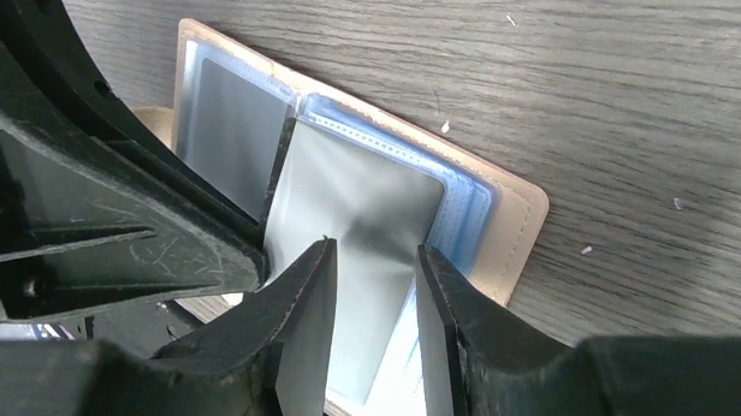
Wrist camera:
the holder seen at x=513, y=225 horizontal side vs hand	right
